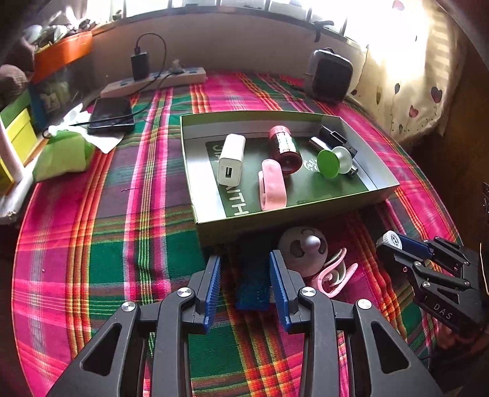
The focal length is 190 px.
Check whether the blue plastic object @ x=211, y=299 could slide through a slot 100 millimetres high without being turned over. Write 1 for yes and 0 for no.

1

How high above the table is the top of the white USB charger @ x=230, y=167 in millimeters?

36 millimetres

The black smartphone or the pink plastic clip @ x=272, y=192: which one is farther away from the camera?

The black smartphone

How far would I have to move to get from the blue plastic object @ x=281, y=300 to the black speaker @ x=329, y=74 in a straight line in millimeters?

469 millimetres

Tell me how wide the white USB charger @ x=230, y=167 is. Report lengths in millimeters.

19 millimetres

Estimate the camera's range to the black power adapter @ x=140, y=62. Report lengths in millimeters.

274 millimetres

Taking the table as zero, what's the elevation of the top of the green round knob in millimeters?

31 millimetres

